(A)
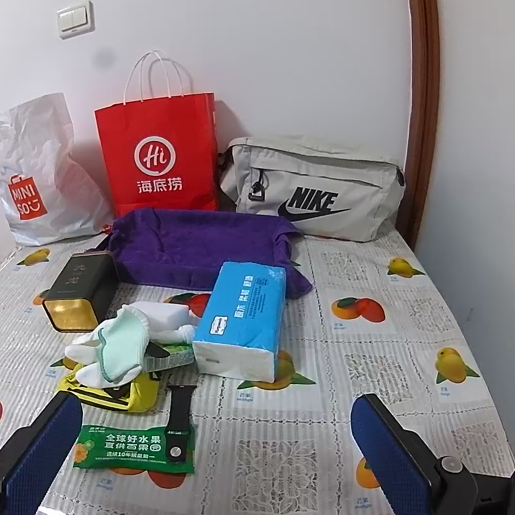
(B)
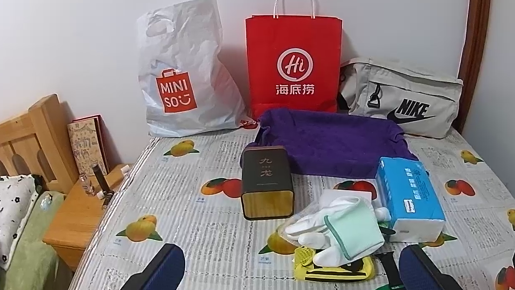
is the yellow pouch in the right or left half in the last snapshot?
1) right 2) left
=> 1
